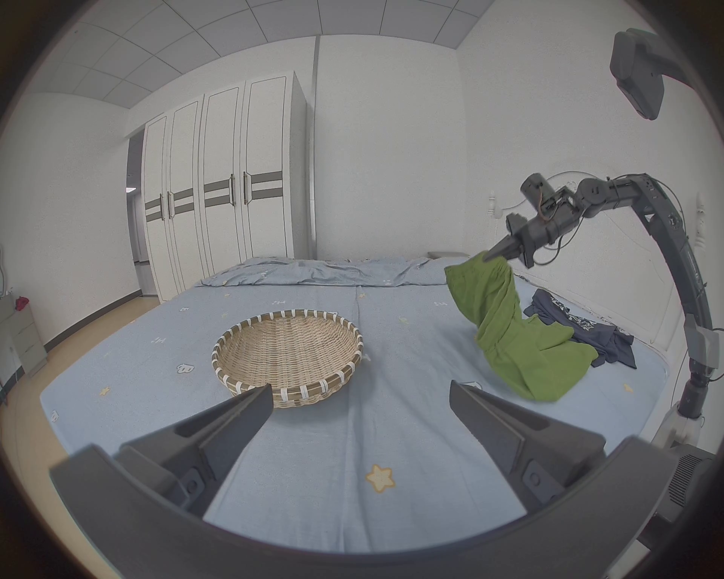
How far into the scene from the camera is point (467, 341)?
46.6 cm

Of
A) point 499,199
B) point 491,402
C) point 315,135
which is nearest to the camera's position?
point 491,402

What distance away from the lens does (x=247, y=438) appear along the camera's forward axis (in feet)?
0.205

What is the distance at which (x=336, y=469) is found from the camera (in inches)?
7.44

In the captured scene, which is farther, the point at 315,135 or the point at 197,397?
the point at 315,135

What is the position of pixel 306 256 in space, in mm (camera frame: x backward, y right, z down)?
(-1762, -514, -314)

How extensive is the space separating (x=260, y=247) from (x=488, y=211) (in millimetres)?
1801

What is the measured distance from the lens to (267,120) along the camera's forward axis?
1.037 metres

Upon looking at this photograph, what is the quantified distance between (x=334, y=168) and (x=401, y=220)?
2.667ft

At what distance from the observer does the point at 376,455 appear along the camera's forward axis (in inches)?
8.35

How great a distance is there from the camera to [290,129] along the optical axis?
109.5 centimetres

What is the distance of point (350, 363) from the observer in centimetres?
29.0

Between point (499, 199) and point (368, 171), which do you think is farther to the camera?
point (368, 171)

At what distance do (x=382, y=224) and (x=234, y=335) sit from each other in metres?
1.712

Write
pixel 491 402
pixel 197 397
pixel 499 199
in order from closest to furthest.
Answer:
pixel 491 402 → pixel 197 397 → pixel 499 199

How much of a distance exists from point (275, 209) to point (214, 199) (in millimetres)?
524

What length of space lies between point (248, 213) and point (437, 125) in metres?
1.936

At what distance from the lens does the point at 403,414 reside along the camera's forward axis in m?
0.277

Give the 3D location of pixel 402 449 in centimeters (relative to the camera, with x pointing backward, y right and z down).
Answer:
(-21.9, 5.6, 21.8)

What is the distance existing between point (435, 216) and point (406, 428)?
1960 millimetres

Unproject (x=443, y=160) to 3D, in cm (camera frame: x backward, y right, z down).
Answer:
(-164.7, 81.2, -129.4)

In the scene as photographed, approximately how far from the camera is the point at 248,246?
4.391 feet
